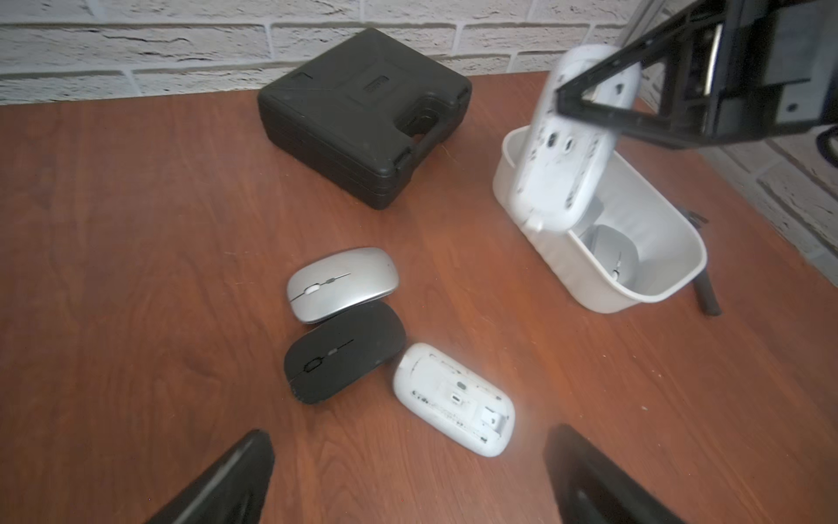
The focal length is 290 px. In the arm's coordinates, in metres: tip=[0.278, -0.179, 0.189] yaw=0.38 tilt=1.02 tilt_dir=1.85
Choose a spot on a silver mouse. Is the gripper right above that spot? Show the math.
Silver mouse: pixel (353, 277)
Spot straight below the gripper: (379, 449)
Gap right in the picture ≈ -0.035 m
Gap up in the picture ≈ 0.138 m
Picture right, in the arm's axes = (cos(yaw), sin(yaw)) = (cos(0.38), sin(0.38)) = (0.929, 0.371)
Picture up, in the arm's axes = (-sin(yaw), cos(yaw)) = (-0.371, 0.929)
Move = gap right × picture right + gap up × picture up = -0.035 × (0.929, 0.371) + 0.138 × (-0.371, 0.929) = (-0.084, 0.115) m
New position = tip + move = (0.278, -0.179) + (-0.084, 0.115) = (0.194, -0.064) m
Length of the move = √((-0.084)² + 0.115²) = 0.142 m
Lined up (within 0.02 m)? 0.142 ≥ 0.02, so no
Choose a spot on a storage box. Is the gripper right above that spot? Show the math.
Storage box: pixel (638, 213)
Spot straight below the gripper: (379, 449)
Gap right in the picture ≈ 0.324 m
Gap up in the picture ≈ 0.252 m
Picture right, in the arm's axes = (cos(yaw), sin(yaw)) = (cos(0.38), sin(0.38)) = (0.929, 0.371)
Picture up, in the arm's axes = (-sin(yaw), cos(yaw)) = (-0.371, 0.929)
Move = gap right × picture right + gap up × picture up = 0.324 × (0.929, 0.371) + 0.252 × (-0.371, 0.929) = (0.208, 0.354) m
New position = tip + move = (0.278, -0.179) + (0.208, 0.354) = (0.486, 0.175) m
Length of the move = √(0.208² + 0.354²) = 0.411 m
Lined up (within 0.02 m)? 0.411 ≥ 0.02, so no
